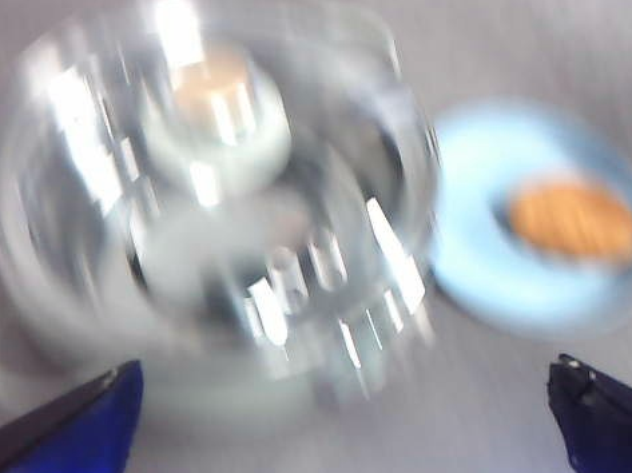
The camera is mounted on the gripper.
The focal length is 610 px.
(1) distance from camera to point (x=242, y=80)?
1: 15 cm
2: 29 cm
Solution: 2
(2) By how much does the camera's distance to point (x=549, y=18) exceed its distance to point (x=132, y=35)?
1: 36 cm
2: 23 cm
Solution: 2
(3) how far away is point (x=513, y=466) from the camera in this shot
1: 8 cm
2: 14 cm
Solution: 1
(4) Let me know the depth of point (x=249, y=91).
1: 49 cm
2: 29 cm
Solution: 2
